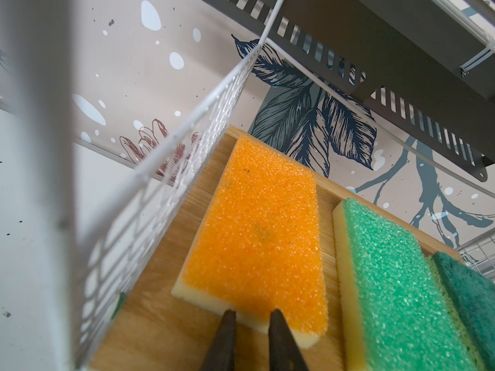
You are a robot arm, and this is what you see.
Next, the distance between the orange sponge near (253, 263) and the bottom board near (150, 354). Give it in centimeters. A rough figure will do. Going straight from the orange sponge near (253, 263) to the bottom board near (150, 354) covers 5 cm.
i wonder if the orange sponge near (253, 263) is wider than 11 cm No.
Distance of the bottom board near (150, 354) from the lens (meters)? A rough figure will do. The bottom board near (150, 354) sits 0.08 m from the camera.
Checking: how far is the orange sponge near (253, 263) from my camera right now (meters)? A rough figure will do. From the viewpoint of this photo, the orange sponge near (253, 263) is 0.11 m away.
